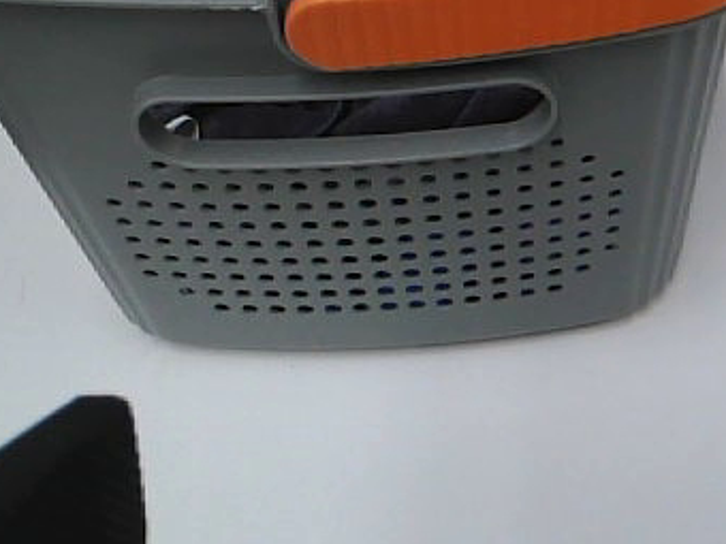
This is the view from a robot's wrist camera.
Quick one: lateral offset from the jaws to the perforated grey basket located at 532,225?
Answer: Right: 1.0 centimeters
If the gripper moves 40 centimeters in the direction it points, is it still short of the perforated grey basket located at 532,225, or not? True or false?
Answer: False
